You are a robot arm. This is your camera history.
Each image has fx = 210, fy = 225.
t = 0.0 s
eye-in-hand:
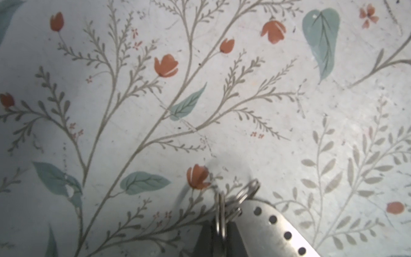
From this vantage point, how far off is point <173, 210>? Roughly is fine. 10 cm
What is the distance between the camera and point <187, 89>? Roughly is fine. 10 cm
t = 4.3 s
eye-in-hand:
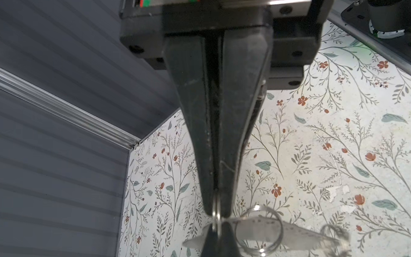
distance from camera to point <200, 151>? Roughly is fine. 10 cm
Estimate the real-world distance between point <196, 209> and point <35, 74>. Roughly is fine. 58 cm
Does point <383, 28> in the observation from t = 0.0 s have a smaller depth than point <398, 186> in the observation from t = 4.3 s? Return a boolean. true
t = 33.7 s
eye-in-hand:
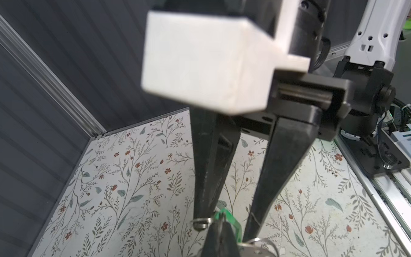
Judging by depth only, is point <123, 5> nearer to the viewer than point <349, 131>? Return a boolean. false
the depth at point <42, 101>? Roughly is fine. 66 cm
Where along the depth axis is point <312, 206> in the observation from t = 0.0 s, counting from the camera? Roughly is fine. 10 cm
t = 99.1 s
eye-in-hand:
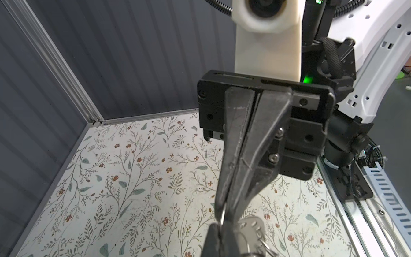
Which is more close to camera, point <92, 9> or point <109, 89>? point <92, 9>
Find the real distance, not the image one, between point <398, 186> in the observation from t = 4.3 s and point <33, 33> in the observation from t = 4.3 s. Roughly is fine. 78 cm
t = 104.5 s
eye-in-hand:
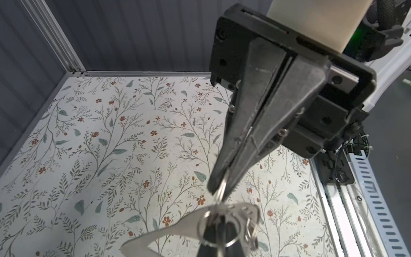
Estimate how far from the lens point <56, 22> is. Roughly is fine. 64 cm
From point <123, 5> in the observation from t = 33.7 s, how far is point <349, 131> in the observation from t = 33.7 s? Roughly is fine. 60 cm
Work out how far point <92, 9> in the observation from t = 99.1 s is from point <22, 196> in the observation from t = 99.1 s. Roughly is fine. 49 cm
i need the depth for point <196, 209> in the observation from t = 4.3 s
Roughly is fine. 45 cm
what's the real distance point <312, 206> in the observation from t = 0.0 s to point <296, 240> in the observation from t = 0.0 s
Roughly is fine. 2 cm
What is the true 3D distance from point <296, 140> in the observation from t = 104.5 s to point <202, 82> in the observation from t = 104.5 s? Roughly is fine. 52 cm
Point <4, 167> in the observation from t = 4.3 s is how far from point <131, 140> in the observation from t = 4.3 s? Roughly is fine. 36 cm
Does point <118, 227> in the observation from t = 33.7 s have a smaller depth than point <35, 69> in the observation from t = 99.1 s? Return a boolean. true
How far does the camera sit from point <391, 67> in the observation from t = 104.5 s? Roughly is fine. 32 cm
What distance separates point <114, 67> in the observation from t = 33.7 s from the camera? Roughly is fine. 65 cm
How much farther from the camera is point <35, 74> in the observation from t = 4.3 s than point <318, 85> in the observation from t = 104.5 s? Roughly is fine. 51 cm
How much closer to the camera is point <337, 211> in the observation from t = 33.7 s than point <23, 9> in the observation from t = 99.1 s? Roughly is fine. 24 cm
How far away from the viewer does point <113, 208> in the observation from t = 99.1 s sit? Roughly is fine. 53 cm
